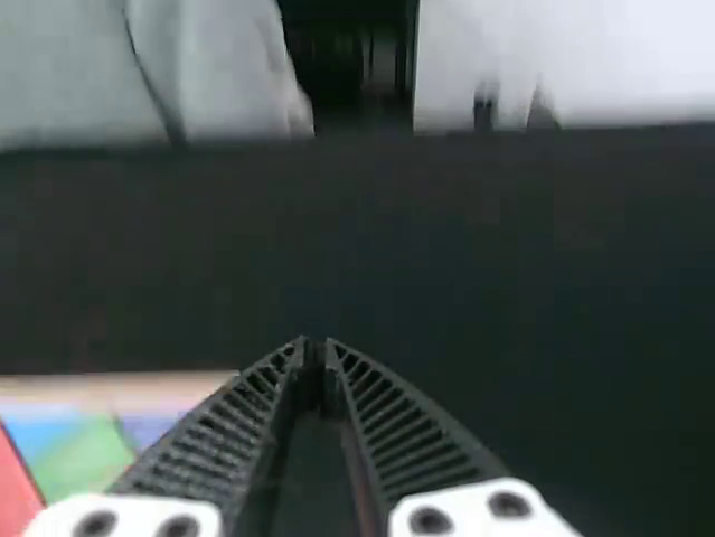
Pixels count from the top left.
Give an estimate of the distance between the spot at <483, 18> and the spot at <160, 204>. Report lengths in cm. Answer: 68.7
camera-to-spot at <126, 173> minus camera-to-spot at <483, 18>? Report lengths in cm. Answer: -44.7
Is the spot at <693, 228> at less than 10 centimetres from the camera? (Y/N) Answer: N
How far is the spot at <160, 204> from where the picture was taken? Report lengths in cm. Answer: 34.3
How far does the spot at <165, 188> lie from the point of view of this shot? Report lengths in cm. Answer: 35.6
